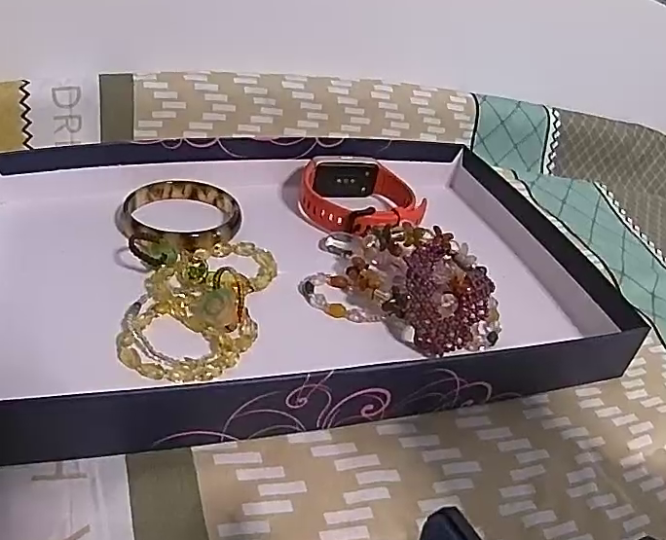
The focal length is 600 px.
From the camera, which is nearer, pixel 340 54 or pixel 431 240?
pixel 431 240

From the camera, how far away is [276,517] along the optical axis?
177mm

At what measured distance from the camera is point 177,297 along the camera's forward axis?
0.248m

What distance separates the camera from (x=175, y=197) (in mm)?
319

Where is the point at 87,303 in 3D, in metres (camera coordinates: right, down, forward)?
(-0.103, 0.013, 0.236)

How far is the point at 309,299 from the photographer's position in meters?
0.268

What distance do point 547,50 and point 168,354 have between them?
1.473ft

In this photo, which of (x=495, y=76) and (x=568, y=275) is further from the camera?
(x=495, y=76)

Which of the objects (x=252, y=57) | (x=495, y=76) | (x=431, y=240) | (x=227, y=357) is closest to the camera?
(x=227, y=357)

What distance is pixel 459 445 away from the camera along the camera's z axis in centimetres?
21.9

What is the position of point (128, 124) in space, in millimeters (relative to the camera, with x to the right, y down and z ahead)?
(-132, -101, 377)

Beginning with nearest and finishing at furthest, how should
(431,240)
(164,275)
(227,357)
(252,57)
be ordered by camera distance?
(227,357)
(164,275)
(431,240)
(252,57)

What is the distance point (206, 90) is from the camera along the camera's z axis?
0.391m

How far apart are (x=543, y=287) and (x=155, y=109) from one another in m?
0.268

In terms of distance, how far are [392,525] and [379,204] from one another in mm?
212

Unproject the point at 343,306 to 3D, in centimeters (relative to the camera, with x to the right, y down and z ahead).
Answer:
(0.5, 1.6, 26.4)

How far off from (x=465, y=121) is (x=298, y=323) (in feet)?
0.972

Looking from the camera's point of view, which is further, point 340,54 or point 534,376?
point 340,54

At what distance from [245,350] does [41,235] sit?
0.406 ft

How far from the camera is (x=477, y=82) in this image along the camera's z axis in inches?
19.29

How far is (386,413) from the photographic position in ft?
0.717

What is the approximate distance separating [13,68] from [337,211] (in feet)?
0.787

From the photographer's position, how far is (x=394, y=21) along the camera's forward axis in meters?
0.436
